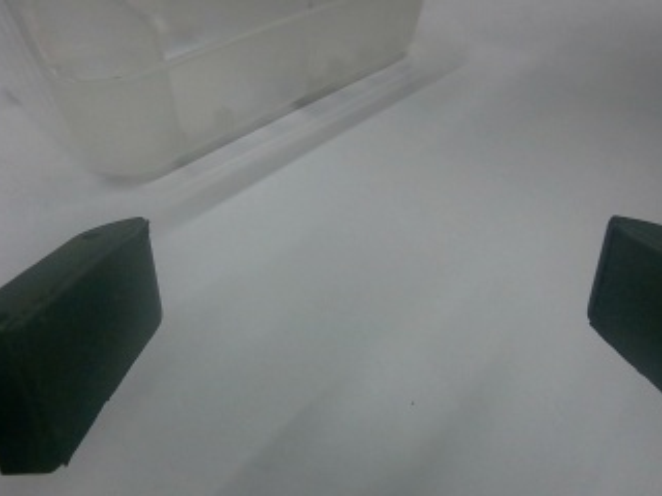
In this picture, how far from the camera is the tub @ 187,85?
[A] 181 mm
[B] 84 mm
[A]
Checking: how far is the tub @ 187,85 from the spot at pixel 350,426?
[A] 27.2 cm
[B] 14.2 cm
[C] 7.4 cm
[B]
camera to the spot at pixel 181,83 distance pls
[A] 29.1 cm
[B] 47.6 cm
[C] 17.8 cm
[C]
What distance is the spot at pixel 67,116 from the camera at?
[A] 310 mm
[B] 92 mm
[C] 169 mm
[C]
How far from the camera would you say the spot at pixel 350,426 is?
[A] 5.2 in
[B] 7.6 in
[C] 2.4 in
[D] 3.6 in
[A]
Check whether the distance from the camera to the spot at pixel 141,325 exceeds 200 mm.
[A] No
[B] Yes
[A]
